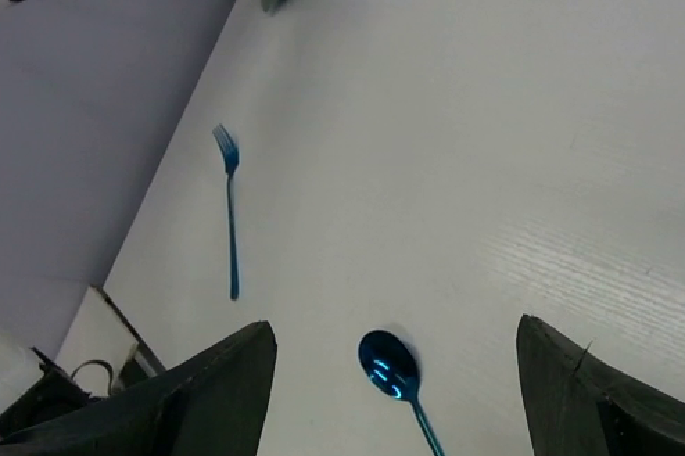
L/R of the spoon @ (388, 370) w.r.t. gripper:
Left.
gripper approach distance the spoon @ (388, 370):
4.1 inches.
